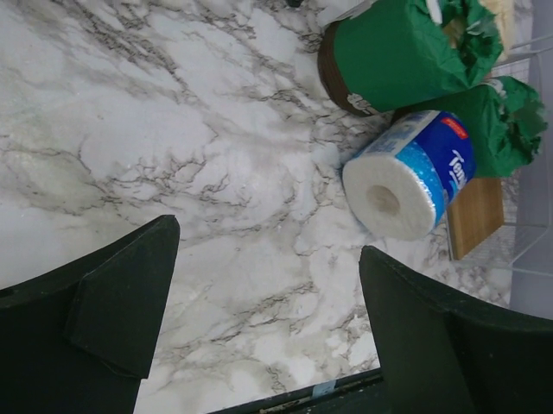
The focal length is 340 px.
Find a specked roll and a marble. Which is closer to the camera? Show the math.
Specked roll: at (402, 181), depth: about 32.4 cm
Marble: at (188, 109), depth: about 28.3 cm
Comparison: 28.3 < 32.4
Answer: marble
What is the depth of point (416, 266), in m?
0.493
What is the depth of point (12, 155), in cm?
21.5
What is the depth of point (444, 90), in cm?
30.8
